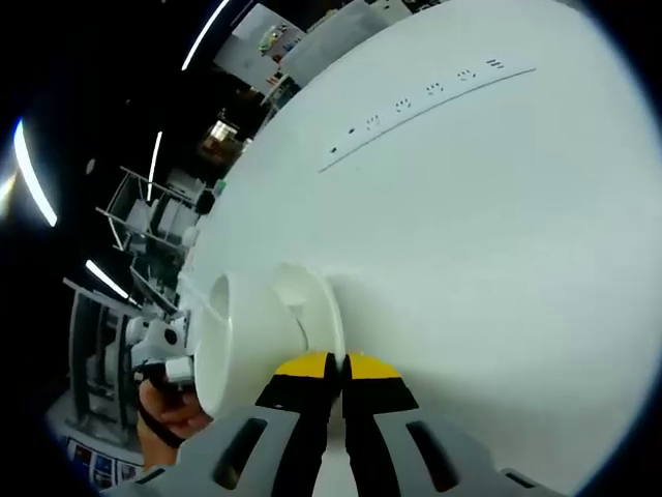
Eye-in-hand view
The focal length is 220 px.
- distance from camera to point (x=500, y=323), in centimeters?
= 8.3
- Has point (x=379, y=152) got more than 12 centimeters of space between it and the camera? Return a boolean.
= true
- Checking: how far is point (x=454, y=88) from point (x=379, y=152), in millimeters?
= 114
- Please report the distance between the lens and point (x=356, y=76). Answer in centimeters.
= 33.8
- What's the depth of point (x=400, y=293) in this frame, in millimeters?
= 133
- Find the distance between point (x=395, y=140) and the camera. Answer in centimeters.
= 18.8
